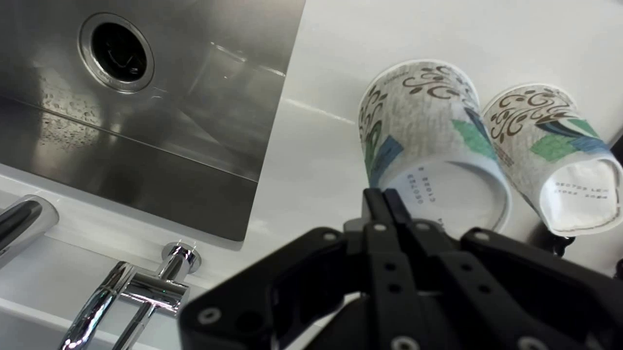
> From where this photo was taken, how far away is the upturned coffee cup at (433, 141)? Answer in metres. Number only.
0.177
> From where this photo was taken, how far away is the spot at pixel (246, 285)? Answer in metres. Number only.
0.096
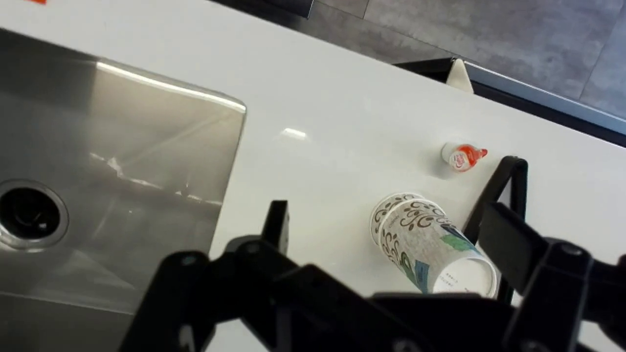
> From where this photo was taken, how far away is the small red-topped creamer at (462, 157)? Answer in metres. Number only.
0.409
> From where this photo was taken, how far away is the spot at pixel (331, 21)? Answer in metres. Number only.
1.184
